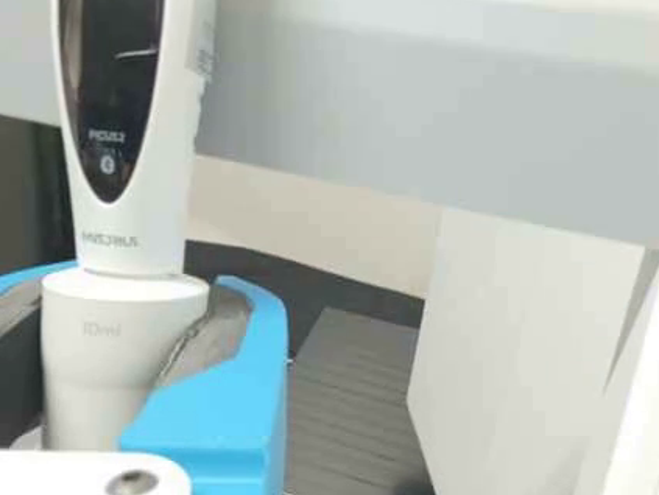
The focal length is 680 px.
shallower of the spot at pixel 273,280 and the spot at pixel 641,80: The spot at pixel 641,80.
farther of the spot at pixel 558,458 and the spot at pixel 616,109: The spot at pixel 558,458.
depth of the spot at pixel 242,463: 0.077 m.
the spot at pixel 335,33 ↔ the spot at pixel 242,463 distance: 0.114 m.
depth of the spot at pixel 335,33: 0.162 m.
